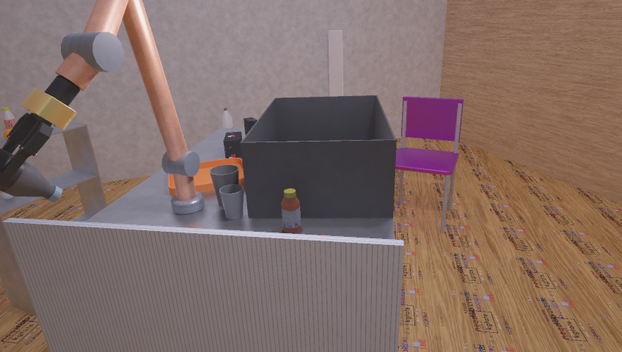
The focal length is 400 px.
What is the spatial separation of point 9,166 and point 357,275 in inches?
25.30

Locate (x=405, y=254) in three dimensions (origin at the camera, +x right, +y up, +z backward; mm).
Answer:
(603, -495, -2554)

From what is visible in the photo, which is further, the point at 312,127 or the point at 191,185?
the point at 312,127

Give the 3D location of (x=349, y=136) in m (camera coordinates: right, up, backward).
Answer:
(0.156, 0.159, -1.631)

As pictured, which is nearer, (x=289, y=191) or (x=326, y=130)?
(x=289, y=191)

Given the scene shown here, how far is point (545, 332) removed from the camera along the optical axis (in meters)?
1.896

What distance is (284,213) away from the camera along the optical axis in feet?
3.353

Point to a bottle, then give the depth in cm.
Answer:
(290, 212), 101.5 cm

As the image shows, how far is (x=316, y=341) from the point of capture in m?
0.875

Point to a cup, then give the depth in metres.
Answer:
[232,200], 1.093 metres

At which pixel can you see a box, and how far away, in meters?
(232, 144), 1.593 meters

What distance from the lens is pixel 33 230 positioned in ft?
2.956

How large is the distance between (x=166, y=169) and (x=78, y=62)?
0.452 m

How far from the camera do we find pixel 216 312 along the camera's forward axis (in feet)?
2.940

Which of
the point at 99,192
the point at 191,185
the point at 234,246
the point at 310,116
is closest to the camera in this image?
the point at 234,246

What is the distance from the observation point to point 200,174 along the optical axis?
1.444 meters

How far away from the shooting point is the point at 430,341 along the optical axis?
187.4 centimetres

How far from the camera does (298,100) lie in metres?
1.590

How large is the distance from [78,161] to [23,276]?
5.375 ft

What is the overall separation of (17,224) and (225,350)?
0.548 meters
